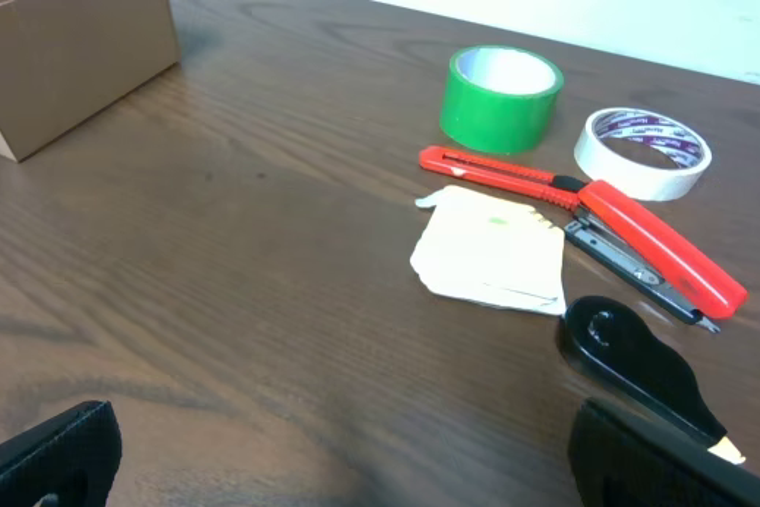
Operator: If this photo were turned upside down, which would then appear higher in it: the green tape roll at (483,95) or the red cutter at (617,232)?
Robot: the red cutter
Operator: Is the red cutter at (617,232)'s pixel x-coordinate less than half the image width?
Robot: no
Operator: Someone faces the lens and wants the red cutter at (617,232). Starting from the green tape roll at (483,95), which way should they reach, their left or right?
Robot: left
